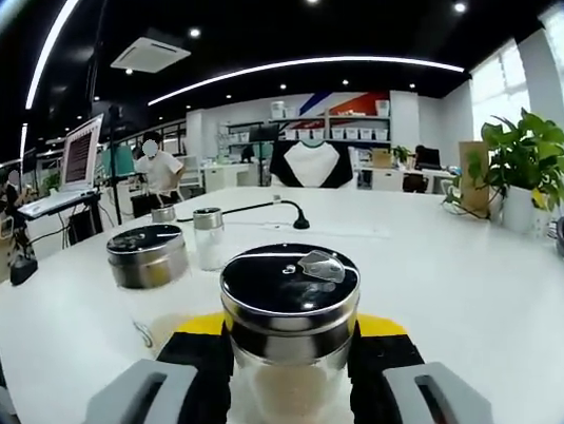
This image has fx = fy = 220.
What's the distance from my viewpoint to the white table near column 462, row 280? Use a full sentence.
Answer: The camera sees the white table near column 462, row 280 at a depth of 0.23 m.
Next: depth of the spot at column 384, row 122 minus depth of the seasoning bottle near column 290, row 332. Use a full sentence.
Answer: The difference in camera distance, the spot at column 384, row 122 minus the seasoning bottle near column 290, row 332, is 4.20 m.
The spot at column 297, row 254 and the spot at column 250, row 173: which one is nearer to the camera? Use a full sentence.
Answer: Weighing the spot at column 297, row 254 against the spot at column 250, row 173 for camera distance, the nearer is the spot at column 297, row 254.
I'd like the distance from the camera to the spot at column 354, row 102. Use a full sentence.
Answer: The distance from the camera to the spot at column 354, row 102 comes out to 4.53 m.
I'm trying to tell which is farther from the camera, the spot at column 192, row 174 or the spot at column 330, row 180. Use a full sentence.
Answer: Of the pair the spot at column 192, row 174 and the spot at column 330, row 180, the one farther out is the spot at column 192, row 174.
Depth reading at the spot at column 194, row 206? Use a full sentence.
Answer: Looking through the camera, the spot at column 194, row 206 is about 0.75 m away.
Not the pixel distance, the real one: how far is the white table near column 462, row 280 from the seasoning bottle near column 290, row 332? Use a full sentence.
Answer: The white table near column 462, row 280 and the seasoning bottle near column 290, row 332 sit about 0.31 m from each other.
